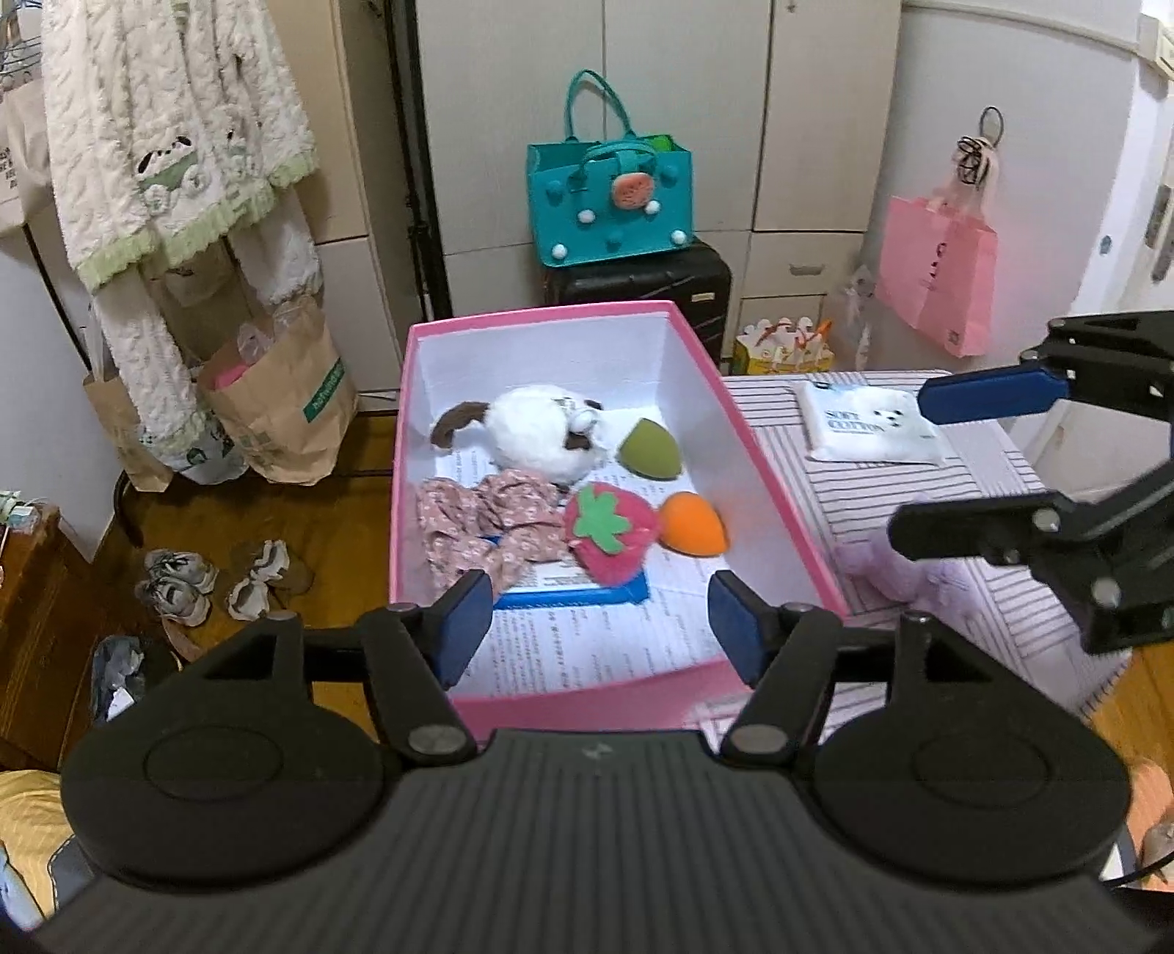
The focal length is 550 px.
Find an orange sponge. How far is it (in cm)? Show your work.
Location: (694, 533)
Opposite edges: (694, 493), (694, 557)
Span in pixels = 557 − 493 = 64 px
Physical span ≈ 4.4 cm
Distance = focal length × physical span ÷ span in pixels = 550 × 4.4 ÷ 64 = 37.8 cm
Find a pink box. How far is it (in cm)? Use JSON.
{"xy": [771, 485], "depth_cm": 29.3}
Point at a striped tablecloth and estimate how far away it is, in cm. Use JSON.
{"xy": [988, 470], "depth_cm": 44.5}
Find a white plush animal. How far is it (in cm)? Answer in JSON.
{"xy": [540, 434], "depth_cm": 38.6}
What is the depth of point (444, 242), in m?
1.063
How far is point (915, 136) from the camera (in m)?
0.955
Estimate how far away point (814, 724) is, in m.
0.065
